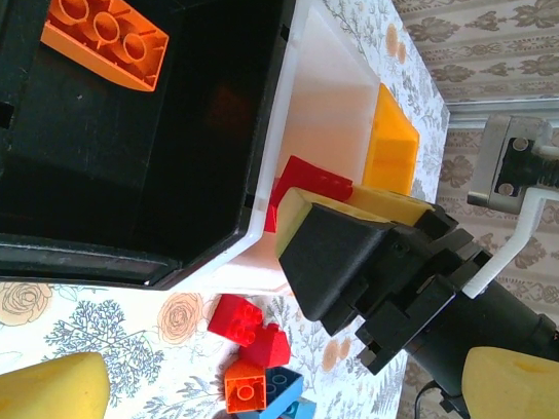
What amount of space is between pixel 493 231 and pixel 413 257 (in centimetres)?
69.4

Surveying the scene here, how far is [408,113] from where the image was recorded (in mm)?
603

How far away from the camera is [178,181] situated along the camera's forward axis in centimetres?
22.1

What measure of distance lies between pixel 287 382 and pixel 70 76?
0.30 meters

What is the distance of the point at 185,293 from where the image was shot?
0.28 meters

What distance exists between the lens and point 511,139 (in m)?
0.16

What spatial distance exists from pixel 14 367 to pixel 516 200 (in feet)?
0.79

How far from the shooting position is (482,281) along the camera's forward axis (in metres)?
0.17

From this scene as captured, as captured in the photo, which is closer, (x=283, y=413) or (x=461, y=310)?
(x=461, y=310)

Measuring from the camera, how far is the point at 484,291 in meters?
0.18

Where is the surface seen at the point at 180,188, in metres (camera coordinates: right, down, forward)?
(-0.054, -0.011, 0.219)

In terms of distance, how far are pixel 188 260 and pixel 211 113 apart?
80 mm

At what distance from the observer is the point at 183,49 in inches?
9.59

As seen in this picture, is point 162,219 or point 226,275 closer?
point 162,219

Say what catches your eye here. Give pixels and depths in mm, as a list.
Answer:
- white container (326, 88): 321 mm
- black container (100, 257): 173 mm

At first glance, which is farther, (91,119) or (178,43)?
(178,43)

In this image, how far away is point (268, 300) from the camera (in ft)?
1.18

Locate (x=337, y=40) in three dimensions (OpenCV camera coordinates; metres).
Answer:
(0.036, -0.104, 0.249)
